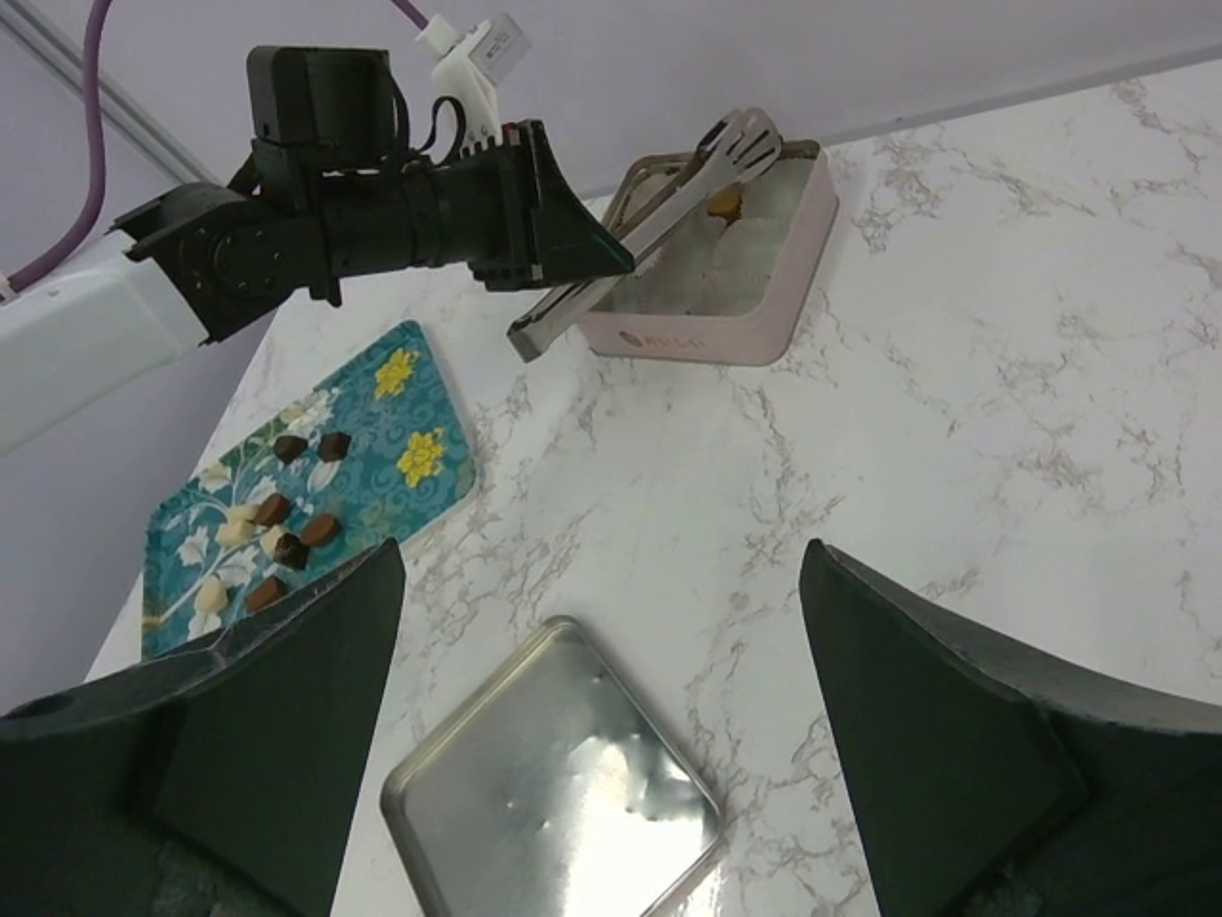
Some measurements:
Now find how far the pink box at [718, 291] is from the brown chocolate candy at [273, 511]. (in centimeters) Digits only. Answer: 46.2
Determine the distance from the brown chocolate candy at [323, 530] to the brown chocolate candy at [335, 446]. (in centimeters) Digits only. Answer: 9.9
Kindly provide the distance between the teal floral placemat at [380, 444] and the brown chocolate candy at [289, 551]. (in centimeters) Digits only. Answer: 12.7
